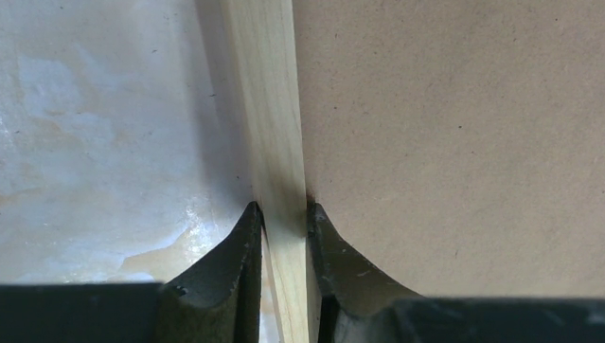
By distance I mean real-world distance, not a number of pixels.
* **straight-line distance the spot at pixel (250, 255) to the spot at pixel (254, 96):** 0.046 m
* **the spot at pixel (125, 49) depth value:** 0.103 m
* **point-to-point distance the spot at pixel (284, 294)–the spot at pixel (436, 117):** 0.093 m
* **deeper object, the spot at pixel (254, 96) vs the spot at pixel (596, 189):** the spot at pixel (596, 189)
